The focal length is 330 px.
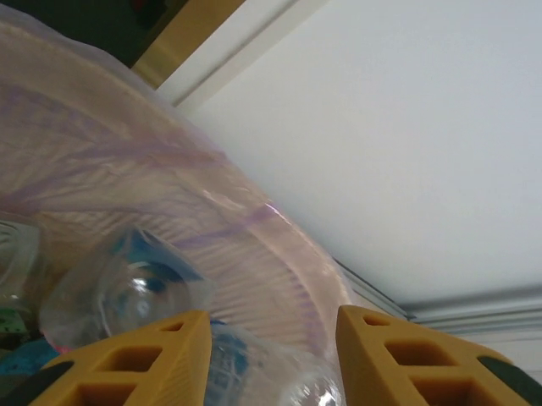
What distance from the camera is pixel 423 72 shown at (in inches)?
17.23

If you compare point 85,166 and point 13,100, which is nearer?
point 13,100

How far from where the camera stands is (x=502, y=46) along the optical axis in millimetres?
398

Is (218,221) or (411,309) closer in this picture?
(218,221)

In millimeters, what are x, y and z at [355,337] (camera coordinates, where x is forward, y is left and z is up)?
(73, -20, -31)

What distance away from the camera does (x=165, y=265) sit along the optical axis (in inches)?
6.34

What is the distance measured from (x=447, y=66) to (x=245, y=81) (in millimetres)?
276

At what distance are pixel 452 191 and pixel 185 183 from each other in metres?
0.60

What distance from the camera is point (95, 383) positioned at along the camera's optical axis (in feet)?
0.19

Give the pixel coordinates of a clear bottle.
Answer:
(128, 292)

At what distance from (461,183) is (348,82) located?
0.986ft

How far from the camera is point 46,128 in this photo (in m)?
0.12

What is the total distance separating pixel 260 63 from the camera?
46.4cm

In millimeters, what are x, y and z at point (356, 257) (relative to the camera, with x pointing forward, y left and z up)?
(851, -231, -146)

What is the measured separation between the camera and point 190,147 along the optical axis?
134 millimetres

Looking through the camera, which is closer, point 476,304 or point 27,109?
point 27,109

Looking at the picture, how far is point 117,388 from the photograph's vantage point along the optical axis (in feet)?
0.19

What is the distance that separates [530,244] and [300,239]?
0.79 meters
